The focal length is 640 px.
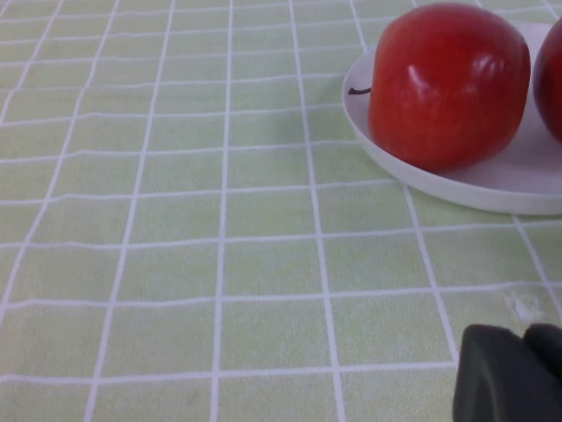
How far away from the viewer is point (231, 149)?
37.9cm

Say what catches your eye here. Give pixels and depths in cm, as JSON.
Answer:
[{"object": "white plate", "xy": [523, 180], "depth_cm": 34.3}]

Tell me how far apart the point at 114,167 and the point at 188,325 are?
0.130 metres

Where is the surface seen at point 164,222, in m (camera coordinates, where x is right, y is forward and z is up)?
(-0.060, 0.332, -0.006)

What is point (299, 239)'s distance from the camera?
1.041 feet

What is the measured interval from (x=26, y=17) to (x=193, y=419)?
41.6 cm

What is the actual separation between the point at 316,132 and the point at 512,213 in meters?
0.123

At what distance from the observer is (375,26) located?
0.491 m

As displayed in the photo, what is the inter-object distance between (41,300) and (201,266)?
0.075 m

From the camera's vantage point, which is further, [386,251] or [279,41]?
[279,41]

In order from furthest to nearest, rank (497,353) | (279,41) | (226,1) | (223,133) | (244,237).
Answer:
(226,1) → (279,41) → (223,133) → (244,237) → (497,353)

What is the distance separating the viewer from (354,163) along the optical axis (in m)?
0.363

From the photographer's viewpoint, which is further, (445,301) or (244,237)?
(244,237)

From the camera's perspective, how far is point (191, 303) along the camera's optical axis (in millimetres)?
289

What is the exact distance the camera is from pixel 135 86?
1.445 ft

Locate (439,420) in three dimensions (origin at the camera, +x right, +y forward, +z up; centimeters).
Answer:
(5.9, 24.0, -7.8)

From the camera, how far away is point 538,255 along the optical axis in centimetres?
30.2

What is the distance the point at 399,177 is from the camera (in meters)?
0.336
